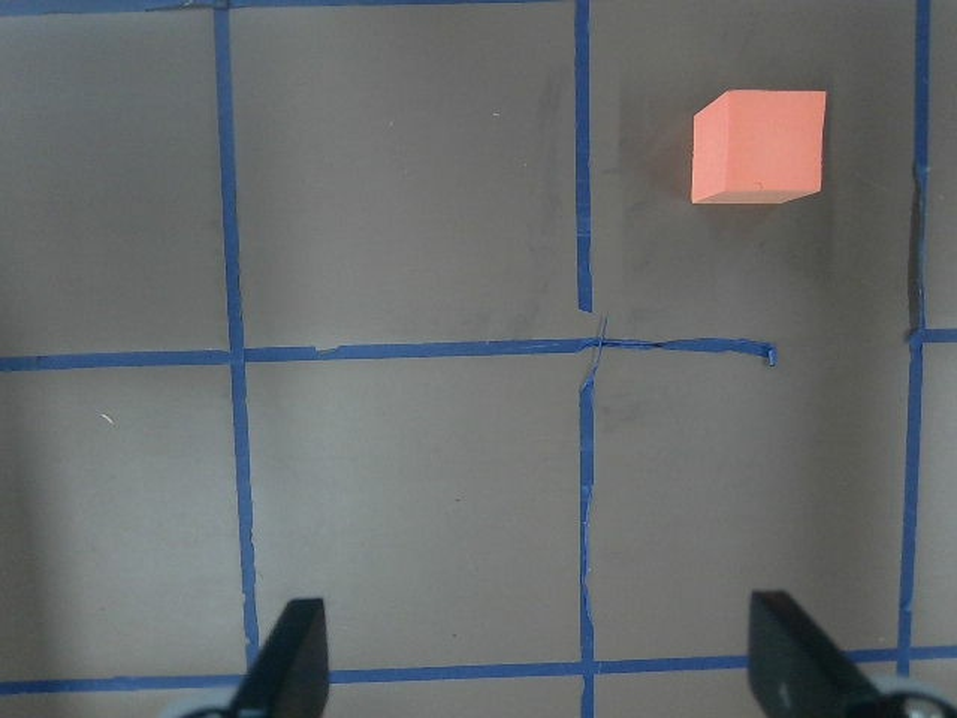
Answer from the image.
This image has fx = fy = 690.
What is the lateral distance, with direction, from the gripper tips to the orange block, in cm? Just the number. Positive means left.
-15.3
If the hand keeps moving straight where it points, how far until the fingertips are level with the orange block, in cm? Just the number.
27.8
From the hand camera, give the orange block's vertical offset from the gripper centerline. Give it in cm. Just the number. Use signs: + is down.
-16.4
